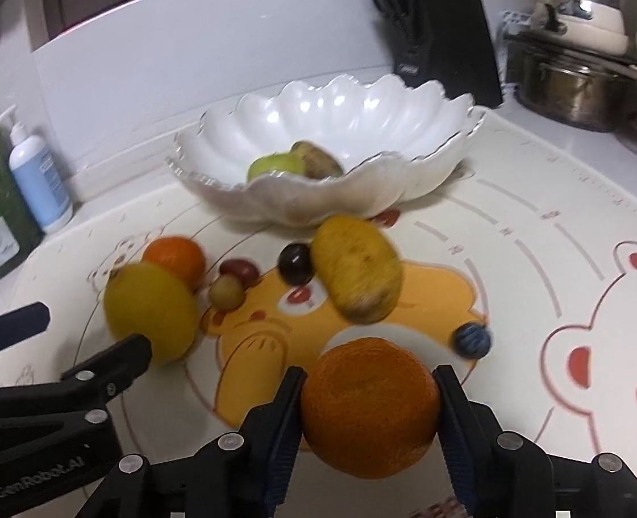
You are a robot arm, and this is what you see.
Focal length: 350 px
How far does the camera sit from pixel (292, 18), in millimetres? A rough figure will do. Tell me briefly.
Pixel (292, 18) sits 412 millimetres from the camera.
How far does the camera sit from pixel (228, 59), in millimetres? A rough figure will do. Tell me briefly.
Pixel (228, 59) sits 421 millimetres from the camera.
How far does the camera sit from pixel (338, 78), in millimetres? A rough figure will do. Tell me briefly.
Pixel (338, 78) sits 405 millimetres from the camera.
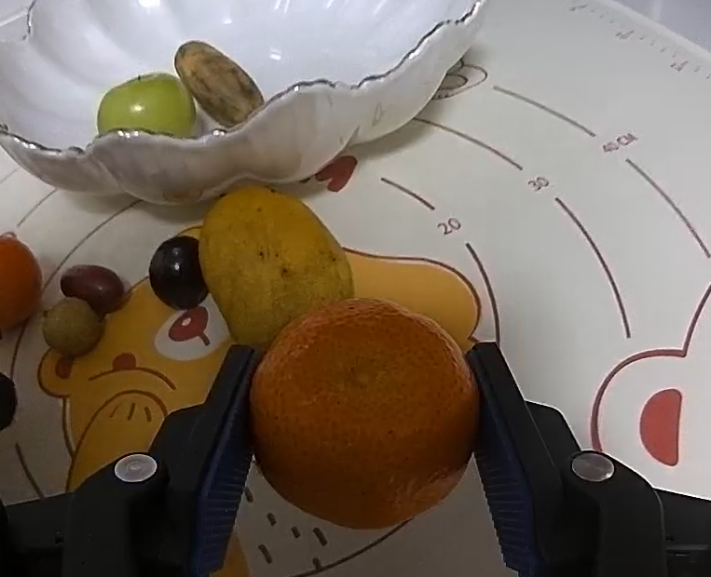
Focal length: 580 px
How far does the camera sit from pixel (681, 446), in millimetres? A rough figure will do. Tell me briefly.
Pixel (681, 446) sits 163 millimetres from the camera.
How far does the camera sit from pixel (94, 20), in millimetres? A rough figure will do. Tell me briefly.
Pixel (94, 20) sits 333 millimetres from the camera.
How far does the camera sit from pixel (590, 388), in millimetres? A rough figure will do. Tell me briefly.
Pixel (590, 388) sits 182 millimetres from the camera.
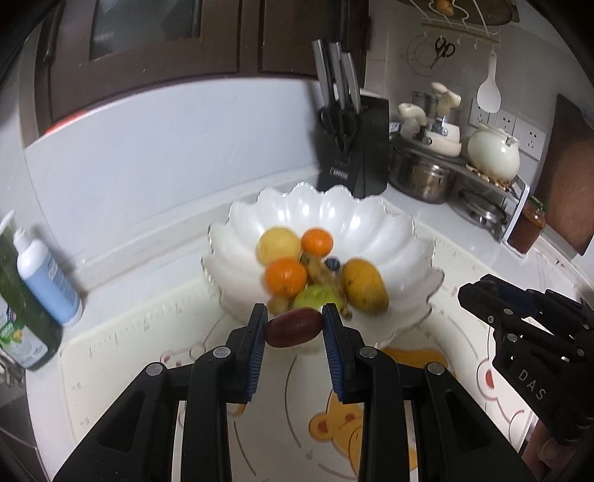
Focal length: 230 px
How far does the camera sit from pixel (352, 318), in millimetres? A rough figure will do. Tell me briefly.
Pixel (352, 318) sits 246 millimetres from the camera.
How far does the camera sit from pixel (445, 360), in millimetres? A rough figure will do. Tell me briefly.
Pixel (445, 360) sits 207 millimetres from the camera.
How far does the camera sit from pixel (208, 217), in millimetres? A rough figure will do. Tell me briefly.
Pixel (208, 217) sits 362 millimetres from the camera.
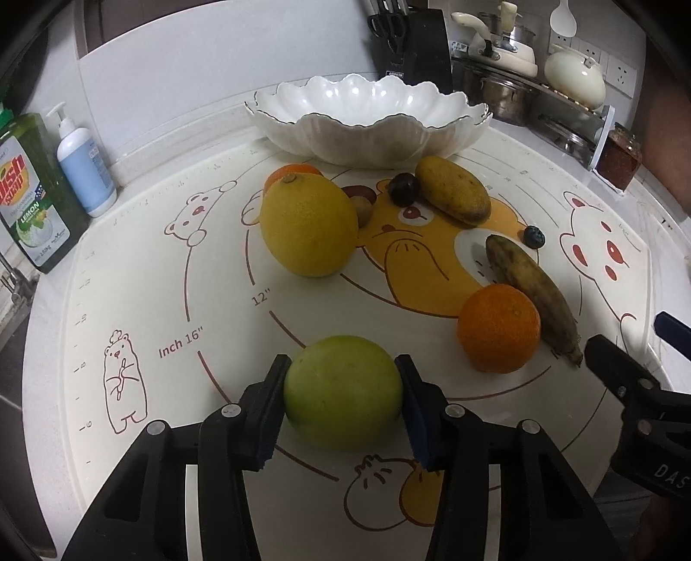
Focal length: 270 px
How far does the camera sit from pixel (481, 90), in millimetres? A rough figure will do. Tell me briefly.
Pixel (481, 90) sits 403 millimetres from the camera.
How far does the camera sit from pixel (295, 109), in millimetres? A rough figure will do. Tell me briefly.
Pixel (295, 109) sits 305 millimetres from the camera.
How far does the camera sit from pixel (410, 458), in millimetres? A rough figure will do. Tell me briefly.
Pixel (410, 458) sits 102 millimetres from the camera.
